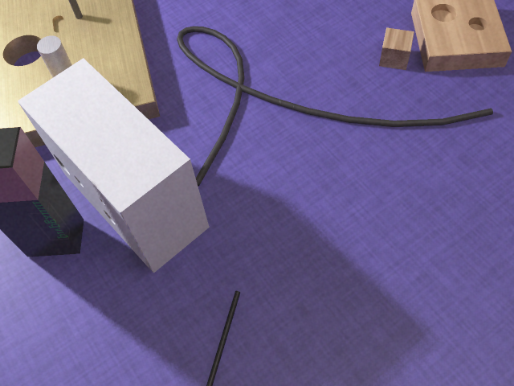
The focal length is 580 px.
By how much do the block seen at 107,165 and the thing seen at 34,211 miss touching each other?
1 centimetre
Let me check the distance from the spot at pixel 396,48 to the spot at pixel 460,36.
5 centimetres
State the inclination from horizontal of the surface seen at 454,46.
0 degrees
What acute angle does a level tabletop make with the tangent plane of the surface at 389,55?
90 degrees
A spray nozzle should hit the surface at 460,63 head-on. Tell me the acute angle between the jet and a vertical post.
90 degrees
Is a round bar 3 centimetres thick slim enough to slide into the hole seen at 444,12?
nope
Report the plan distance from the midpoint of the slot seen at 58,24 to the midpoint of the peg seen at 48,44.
6 centimetres
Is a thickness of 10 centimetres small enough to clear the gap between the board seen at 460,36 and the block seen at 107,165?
yep
